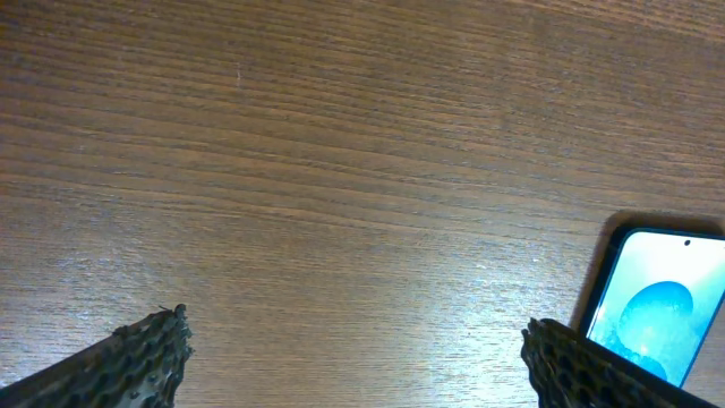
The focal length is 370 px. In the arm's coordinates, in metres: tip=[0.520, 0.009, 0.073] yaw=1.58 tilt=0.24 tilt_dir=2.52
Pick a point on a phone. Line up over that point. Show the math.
Phone: at (650, 313)
Spot straight below the gripper: (336, 229)
Gap right in the image: about 0.177 m
Gap up in the image: about -0.055 m
Image right, in the arm's axes = (cos(yaw), sin(yaw)) = (cos(1.58), sin(1.58)) = (-0.009, 1.000)
Image up, in the arm's axes = (-sin(yaw), cos(yaw)) = (-1.000, -0.009)
Move = gap right * image right + gap up * image up = 0.177 * (-0.009, 1.000) + (-0.055) * (-1.000, -0.009) = (0.053, 0.177) m
Target = tip + move = (0.520, 0.009) + (0.053, 0.177) = (0.573, 0.186) m
Distance to move = sqrt(0.053^2 + 0.177^2) = 0.185 m
Lined up to begin with (within 0.02 m)? 0.185 >= 0.02, so no
